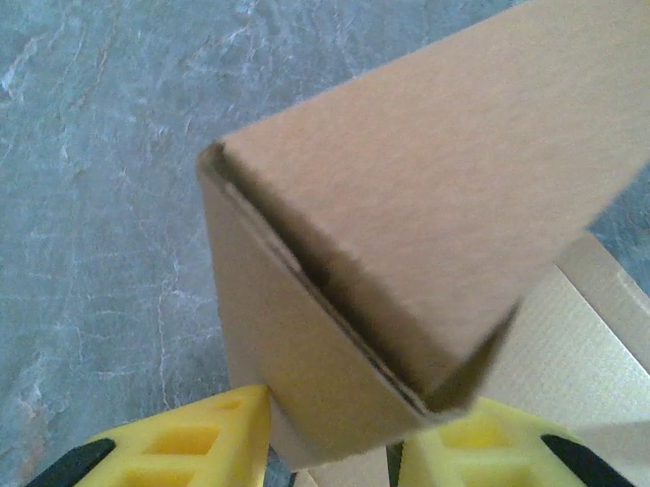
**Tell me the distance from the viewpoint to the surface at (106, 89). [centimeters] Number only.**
19.6

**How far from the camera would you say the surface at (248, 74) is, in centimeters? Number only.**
22.6

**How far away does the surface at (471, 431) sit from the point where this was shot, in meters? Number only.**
0.068

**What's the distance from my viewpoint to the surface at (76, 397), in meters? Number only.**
0.150

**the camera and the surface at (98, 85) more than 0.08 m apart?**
yes

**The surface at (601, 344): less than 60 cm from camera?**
yes

